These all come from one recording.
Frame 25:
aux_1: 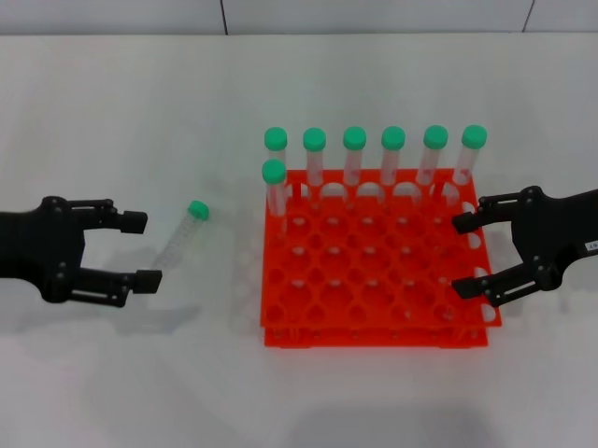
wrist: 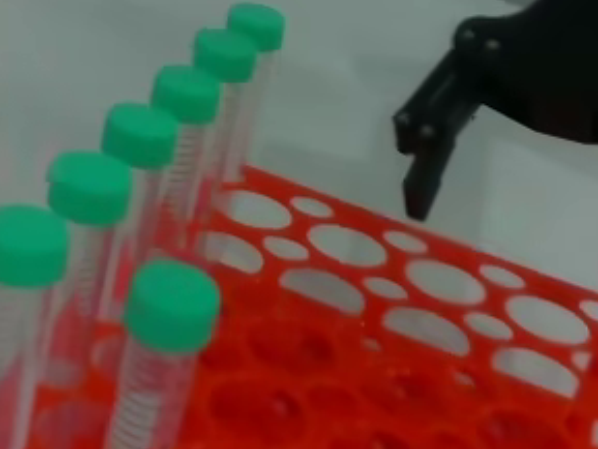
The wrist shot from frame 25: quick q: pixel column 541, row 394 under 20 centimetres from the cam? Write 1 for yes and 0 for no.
0

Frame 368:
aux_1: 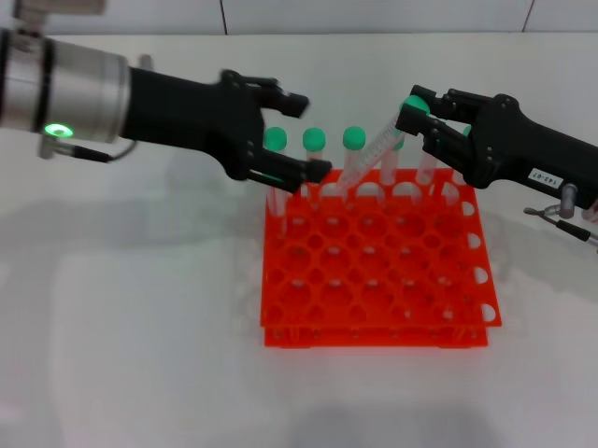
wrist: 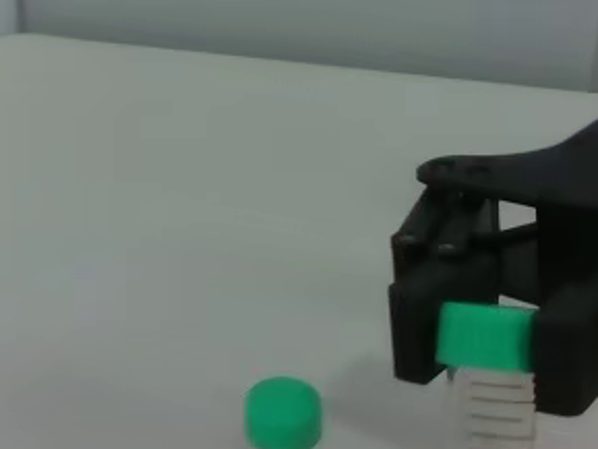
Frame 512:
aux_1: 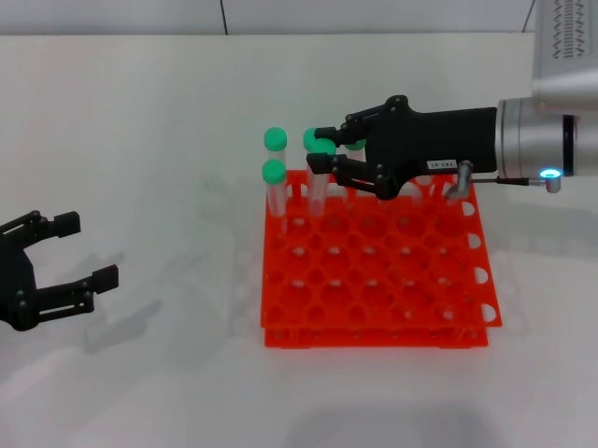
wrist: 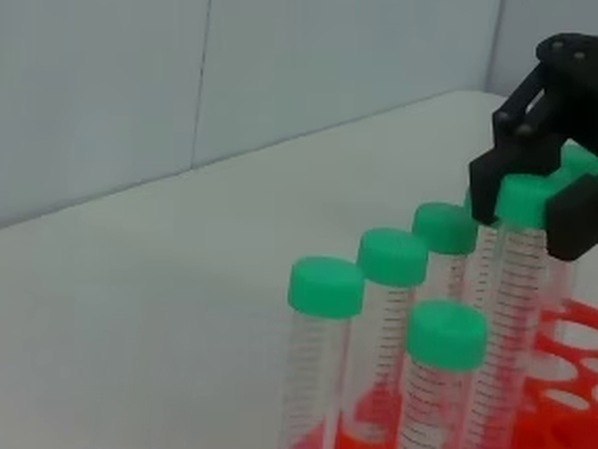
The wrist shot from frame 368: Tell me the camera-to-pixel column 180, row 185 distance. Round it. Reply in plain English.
The distance between the lens and pixel column 180, row 185 is 66 centimetres.

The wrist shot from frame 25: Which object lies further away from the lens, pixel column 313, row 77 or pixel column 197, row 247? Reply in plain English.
Checking pixel column 313, row 77 against pixel column 197, row 247, the farther from the camera turns out to be pixel column 313, row 77.

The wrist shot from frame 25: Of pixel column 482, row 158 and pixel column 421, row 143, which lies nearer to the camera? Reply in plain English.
Of pixel column 482, row 158 and pixel column 421, row 143, the one in front from the camera's view is pixel column 421, row 143.

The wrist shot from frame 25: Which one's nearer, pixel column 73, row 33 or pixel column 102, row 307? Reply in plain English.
Comparing pixel column 73, row 33 and pixel column 102, row 307, the smaller distance from the camera belongs to pixel column 102, row 307.

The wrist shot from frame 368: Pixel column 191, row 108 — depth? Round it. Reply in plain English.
Looking through the camera, pixel column 191, row 108 is about 74 centimetres away.

